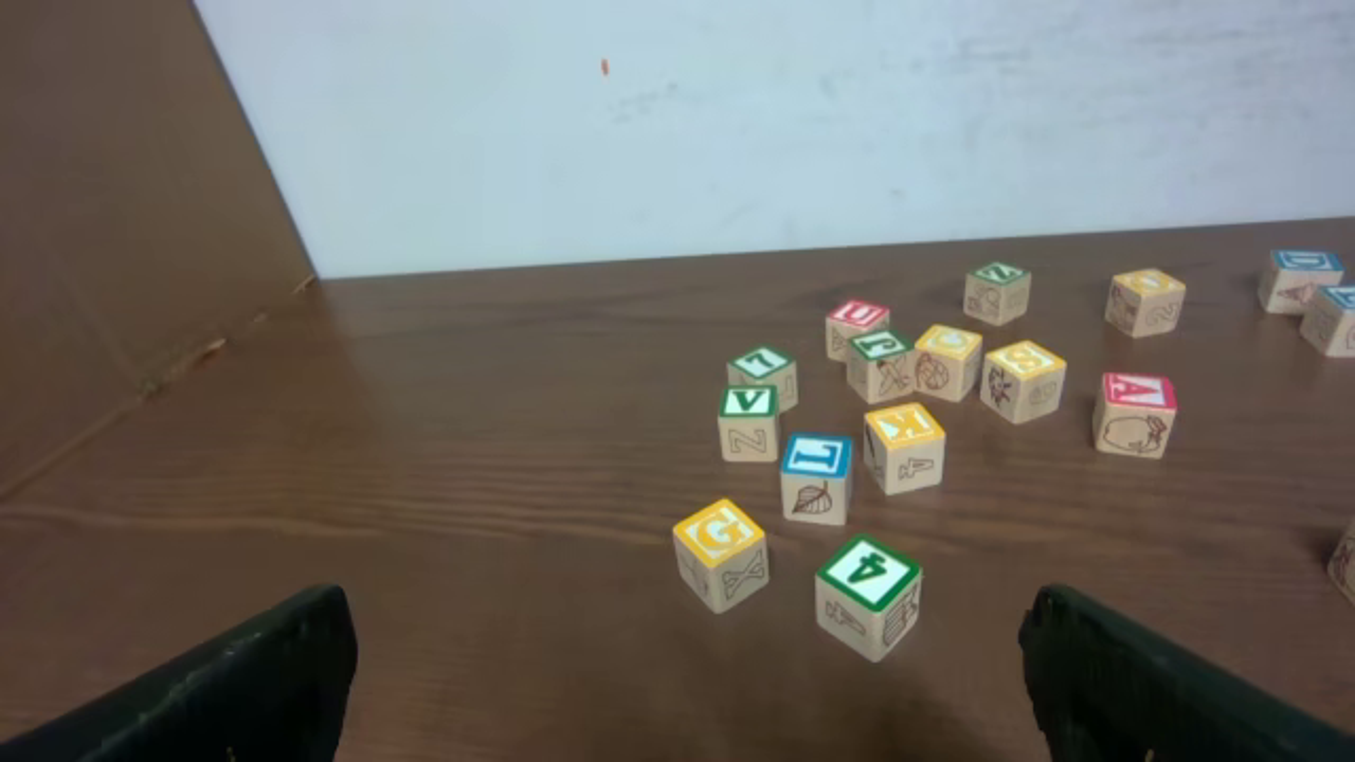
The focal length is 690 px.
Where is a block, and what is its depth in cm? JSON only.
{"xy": [869, 581], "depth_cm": 26.0}
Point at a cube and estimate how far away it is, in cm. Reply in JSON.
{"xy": [1023, 369], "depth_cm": 36.1}
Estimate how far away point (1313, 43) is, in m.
0.47
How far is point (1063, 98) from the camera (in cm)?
51.1
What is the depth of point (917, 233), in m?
0.58
